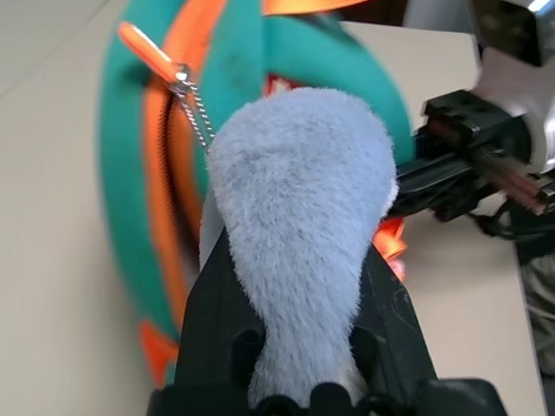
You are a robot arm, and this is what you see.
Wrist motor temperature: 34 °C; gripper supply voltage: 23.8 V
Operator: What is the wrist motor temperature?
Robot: 34 °C
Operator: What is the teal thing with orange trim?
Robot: It is a zippered bag.
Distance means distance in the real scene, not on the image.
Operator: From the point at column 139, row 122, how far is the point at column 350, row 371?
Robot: 15 centimeters.
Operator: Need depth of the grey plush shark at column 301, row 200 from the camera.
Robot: 10 centimeters.
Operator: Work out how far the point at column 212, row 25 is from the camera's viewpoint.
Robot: 21 centimeters.
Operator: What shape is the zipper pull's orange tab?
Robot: It is long and narrow with rounded ends.
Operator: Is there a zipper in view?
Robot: Yes, there is.
